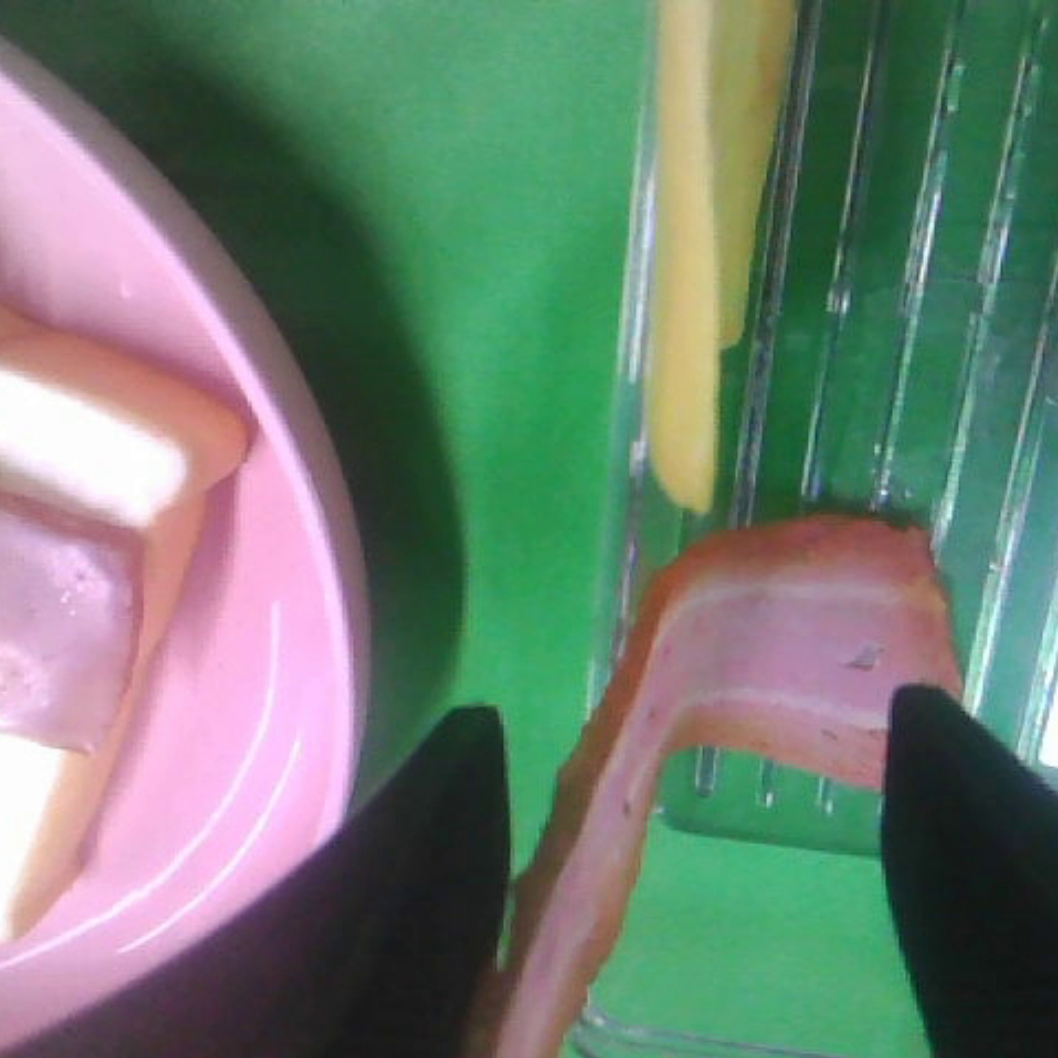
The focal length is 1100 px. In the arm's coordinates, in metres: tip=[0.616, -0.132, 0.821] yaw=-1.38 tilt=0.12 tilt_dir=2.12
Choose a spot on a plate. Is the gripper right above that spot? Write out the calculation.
Plate: at (233, 774)
Where the gripper would land: (713, 539)
Gap right in the image: about -0.087 m
Gap up in the image: about -0.054 m
Image right, in the arm's axes = (cos(yaw), sin(yaw)) = (cos(-1.38), sin(-1.38)) = (0.190, -0.982)
Image up, in the arm's axes = (-sin(yaw), cos(yaw)) = (0.982, 0.190)
Move = gap right * image right + gap up * image up = -0.087 * (0.190, -0.982) + (-0.054) * (0.982, 0.190) = (-0.070, 0.075) m
Goal = tip + move = (0.616, -0.132) + (-0.070, 0.075) = (0.546, -0.057) m
Length of the move = sqrt((-0.070)^2 + 0.075^2) = 0.103 m
Lined up (within 0.02 m)? 0.103 >= 0.02, so no
